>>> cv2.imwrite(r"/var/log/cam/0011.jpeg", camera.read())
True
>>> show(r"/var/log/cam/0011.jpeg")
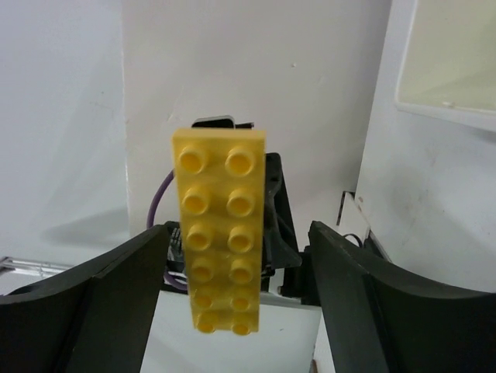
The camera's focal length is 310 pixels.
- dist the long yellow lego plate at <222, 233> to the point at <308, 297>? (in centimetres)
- The distance is about 35.7 centimetres.
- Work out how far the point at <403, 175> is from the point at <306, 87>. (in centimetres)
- About 32.0 centimetres apart.
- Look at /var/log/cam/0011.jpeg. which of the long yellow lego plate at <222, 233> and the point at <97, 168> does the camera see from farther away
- That would be the point at <97, 168>.
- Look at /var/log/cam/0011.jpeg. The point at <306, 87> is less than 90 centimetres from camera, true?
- Yes.
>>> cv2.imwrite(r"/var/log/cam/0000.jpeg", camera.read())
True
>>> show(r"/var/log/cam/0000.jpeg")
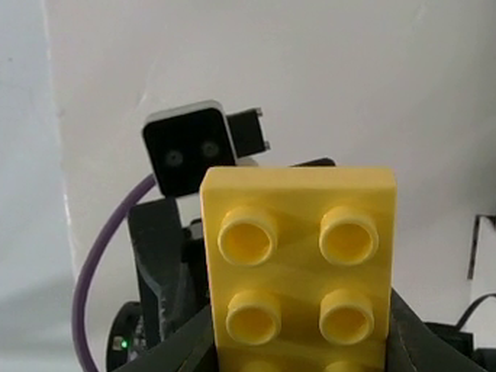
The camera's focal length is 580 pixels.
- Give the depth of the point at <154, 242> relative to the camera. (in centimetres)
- Looks like 24.8 centimetres.
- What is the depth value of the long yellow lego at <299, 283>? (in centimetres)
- Approximately 10.1 centimetres.
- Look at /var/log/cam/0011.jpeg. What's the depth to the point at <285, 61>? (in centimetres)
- 65.2 centimetres or so.
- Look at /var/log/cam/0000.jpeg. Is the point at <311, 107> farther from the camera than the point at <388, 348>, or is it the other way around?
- Probably the point at <311, 107>.
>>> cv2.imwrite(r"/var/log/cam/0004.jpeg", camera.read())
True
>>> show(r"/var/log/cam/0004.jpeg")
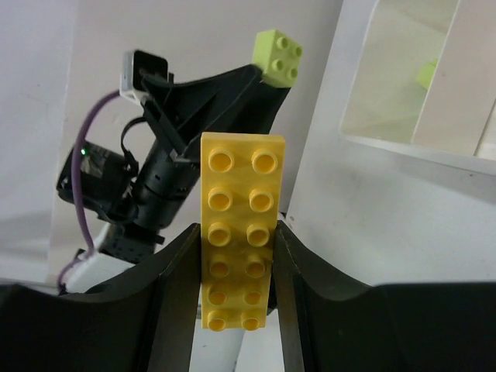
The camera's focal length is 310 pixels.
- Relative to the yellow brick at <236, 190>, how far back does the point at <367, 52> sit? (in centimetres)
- I'd say 17.9 centimetres.
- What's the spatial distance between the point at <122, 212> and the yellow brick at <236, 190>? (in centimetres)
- approx 22.9 centimetres
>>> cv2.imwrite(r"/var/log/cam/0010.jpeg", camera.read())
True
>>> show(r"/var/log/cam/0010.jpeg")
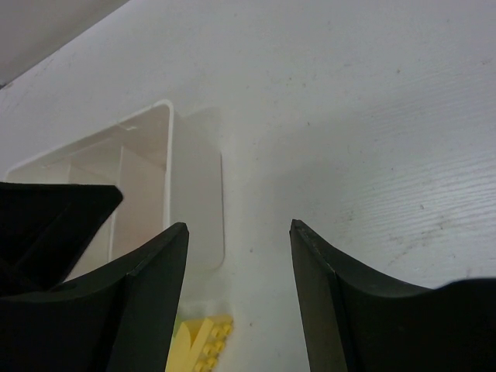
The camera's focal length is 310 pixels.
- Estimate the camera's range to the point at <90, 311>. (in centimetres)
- Roughly 6.1 centimetres.
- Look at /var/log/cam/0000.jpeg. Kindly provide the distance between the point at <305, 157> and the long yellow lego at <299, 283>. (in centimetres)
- Around 62.2 centimetres, point to point.
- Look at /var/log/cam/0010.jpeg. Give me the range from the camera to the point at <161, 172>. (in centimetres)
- 35.2 centimetres.
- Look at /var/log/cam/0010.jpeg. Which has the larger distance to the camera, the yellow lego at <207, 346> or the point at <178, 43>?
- The point at <178, 43> sits farther back.
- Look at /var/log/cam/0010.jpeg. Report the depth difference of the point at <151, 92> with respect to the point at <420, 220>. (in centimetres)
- The point at <151, 92> is farther by 19.7 centimetres.
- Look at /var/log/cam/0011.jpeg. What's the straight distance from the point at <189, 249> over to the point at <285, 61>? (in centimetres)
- The distance is about 61.2 centimetres.
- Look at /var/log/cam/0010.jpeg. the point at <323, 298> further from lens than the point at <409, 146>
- No.
